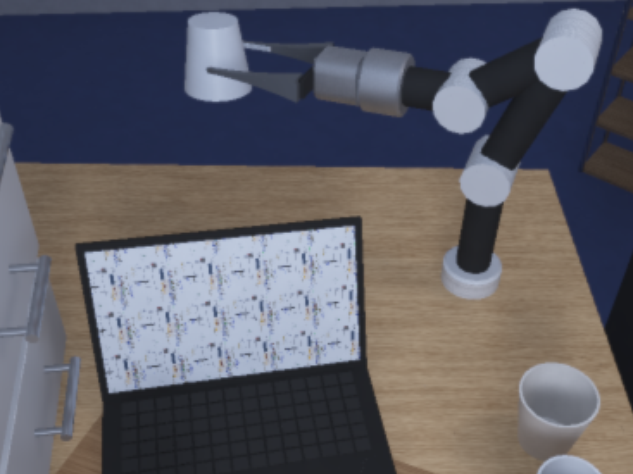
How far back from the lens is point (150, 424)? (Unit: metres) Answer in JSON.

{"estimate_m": 0.920}

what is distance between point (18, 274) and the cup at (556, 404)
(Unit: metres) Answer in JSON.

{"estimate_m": 0.590}

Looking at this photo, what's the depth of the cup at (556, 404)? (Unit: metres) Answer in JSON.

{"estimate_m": 0.922}

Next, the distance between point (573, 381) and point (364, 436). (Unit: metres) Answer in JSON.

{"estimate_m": 0.241}

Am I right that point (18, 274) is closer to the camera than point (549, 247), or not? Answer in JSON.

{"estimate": true}

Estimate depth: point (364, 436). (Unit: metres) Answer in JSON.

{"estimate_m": 0.907}

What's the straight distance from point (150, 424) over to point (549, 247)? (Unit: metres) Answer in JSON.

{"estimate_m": 0.603}

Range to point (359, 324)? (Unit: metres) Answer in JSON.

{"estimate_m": 0.965}

